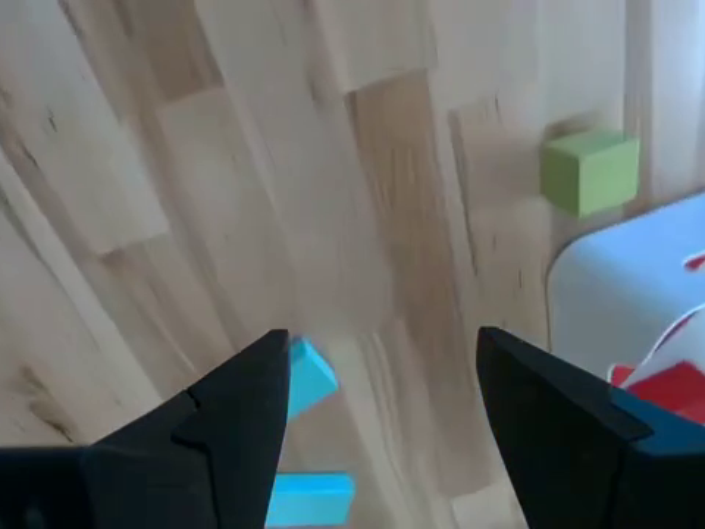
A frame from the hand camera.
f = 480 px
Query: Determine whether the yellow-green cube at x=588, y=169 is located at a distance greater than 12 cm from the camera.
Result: Yes.
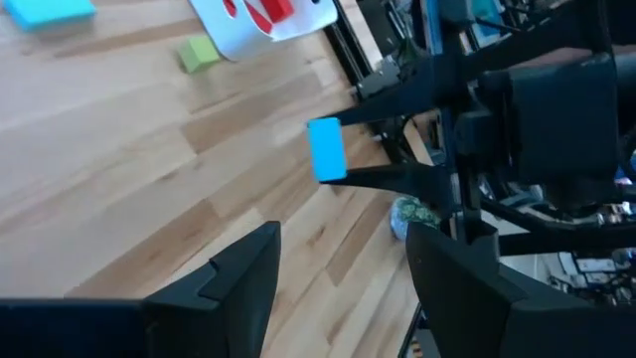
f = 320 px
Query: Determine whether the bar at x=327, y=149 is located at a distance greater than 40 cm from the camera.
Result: No.
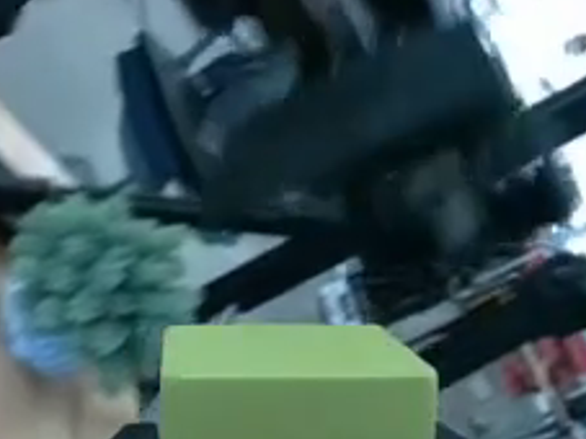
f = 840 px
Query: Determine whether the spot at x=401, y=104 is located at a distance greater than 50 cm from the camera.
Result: No.
